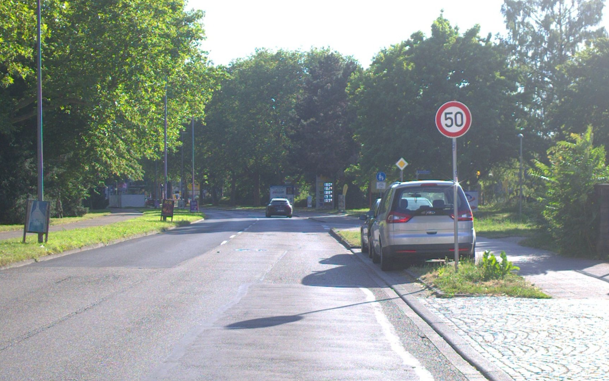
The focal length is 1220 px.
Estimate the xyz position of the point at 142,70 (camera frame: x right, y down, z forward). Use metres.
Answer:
(-7.09, -5.24, 53.61)

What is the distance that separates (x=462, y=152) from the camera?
76515 mm

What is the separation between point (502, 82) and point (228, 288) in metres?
61.1

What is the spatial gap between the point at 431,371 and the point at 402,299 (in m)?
7.14

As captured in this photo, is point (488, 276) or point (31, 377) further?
point (488, 276)

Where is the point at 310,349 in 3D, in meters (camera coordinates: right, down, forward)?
(0.05, 1.47, 11.35)

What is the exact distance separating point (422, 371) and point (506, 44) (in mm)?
71440

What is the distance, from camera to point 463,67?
3046 inches

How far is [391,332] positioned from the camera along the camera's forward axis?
42.1 ft

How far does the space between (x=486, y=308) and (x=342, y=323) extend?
2.43m

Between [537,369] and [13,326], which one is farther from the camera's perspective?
[13,326]

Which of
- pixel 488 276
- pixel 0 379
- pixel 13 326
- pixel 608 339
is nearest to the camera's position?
pixel 0 379

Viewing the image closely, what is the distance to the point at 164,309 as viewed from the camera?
1530 cm

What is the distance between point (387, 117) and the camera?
7983 centimetres

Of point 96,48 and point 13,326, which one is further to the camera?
point 96,48

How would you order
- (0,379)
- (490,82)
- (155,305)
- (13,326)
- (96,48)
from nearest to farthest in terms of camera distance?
1. (0,379)
2. (13,326)
3. (155,305)
4. (96,48)
5. (490,82)

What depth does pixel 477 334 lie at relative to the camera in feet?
42.1

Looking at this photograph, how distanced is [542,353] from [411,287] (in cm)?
792

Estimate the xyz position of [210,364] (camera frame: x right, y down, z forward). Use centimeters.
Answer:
(-80, 146, 1032)

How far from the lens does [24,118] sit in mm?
54015

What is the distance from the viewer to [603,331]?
12546 millimetres

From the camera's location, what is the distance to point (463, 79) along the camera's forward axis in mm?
78549

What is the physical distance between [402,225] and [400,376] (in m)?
13.3
